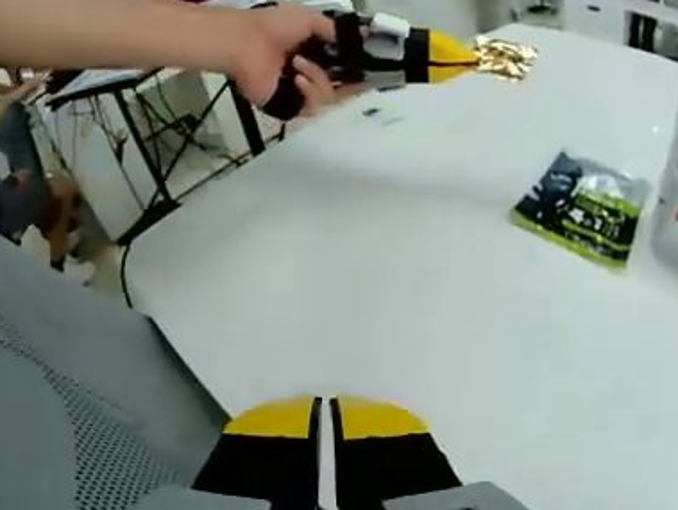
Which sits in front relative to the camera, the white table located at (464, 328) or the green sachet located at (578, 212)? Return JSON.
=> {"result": "white table"}
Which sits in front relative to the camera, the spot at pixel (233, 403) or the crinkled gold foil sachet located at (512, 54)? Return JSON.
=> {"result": "spot at pixel (233, 403)"}
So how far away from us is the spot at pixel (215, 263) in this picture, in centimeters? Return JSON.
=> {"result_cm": 33.5}
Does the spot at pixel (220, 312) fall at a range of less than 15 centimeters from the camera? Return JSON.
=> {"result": false}
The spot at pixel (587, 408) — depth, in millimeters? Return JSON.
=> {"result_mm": 182}
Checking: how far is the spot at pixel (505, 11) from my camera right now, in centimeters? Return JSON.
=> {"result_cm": 258.5}
